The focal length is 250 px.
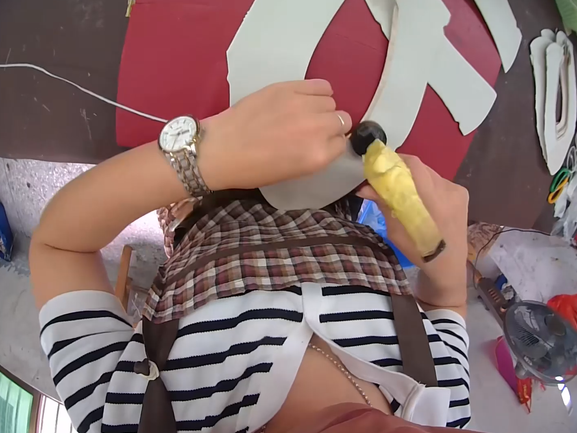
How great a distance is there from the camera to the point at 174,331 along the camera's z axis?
0.155 metres

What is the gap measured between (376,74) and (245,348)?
0.254 metres

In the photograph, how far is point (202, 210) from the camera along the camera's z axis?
33.3 centimetres

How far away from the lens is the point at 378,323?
0.194 meters

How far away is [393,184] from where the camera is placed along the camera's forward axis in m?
0.162

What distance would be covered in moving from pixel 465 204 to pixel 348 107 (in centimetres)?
14.2

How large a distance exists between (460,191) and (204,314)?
229 mm

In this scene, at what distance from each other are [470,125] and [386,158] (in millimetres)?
187

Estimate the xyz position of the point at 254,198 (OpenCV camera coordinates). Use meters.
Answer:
(-0.040, -0.021, 0.292)

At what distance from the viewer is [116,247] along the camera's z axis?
110.9cm

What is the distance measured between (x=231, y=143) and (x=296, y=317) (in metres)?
0.134

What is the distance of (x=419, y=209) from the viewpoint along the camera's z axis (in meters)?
0.149

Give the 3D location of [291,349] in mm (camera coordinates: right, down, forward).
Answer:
(2, 102, 174)

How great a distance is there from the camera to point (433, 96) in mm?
213

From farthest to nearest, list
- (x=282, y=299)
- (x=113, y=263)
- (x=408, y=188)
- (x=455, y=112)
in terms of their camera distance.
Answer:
1. (x=113, y=263)
2. (x=455, y=112)
3. (x=282, y=299)
4. (x=408, y=188)

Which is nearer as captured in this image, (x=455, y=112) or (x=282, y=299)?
(x=282, y=299)

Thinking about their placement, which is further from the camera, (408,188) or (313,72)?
(313,72)

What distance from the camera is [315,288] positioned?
20.4 cm

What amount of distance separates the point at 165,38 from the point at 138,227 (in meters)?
1.133

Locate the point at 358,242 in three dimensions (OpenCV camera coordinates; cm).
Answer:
(6.7, 2.5, 23.2)

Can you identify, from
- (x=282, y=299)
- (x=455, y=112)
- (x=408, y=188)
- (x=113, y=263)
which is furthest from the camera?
(x=113, y=263)

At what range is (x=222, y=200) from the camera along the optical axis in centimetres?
30.4

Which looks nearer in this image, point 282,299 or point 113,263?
point 282,299
